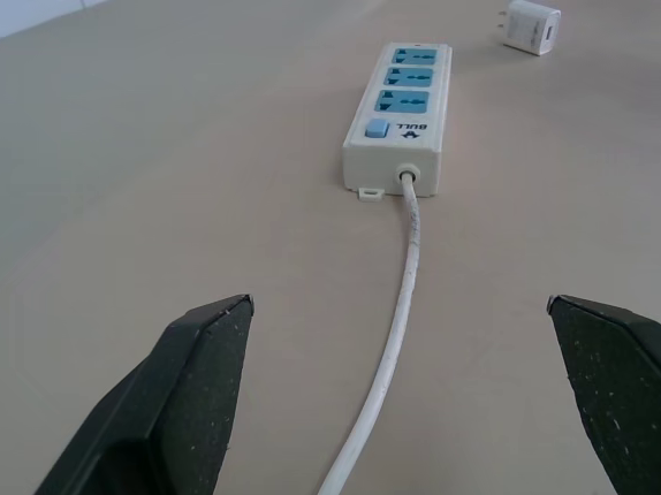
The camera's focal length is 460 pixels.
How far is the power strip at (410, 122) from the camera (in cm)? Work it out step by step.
Real size ≈ 5.2 cm
Edges: (355, 117), (444, 126)
Apparent size = sqrt((444 - 355)^2 + (126 - 117)^2) = 89 px
Distance = focal length * real size / apparent size = 460 * 5.2 / 89 = 26.9 cm
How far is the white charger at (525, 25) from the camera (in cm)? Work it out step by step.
Real size ≈ 4.8 cm
Edges: (506, 20), (556, 35)
Apparent size = sqrt((556 - 506)^2 + (35 - 20)^2) = 52 px
Distance = focal length * real size / apparent size = 460 * 4.8 / 52 = 42.5 cm
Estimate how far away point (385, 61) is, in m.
0.33
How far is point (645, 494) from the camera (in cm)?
6.9
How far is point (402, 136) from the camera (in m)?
0.25
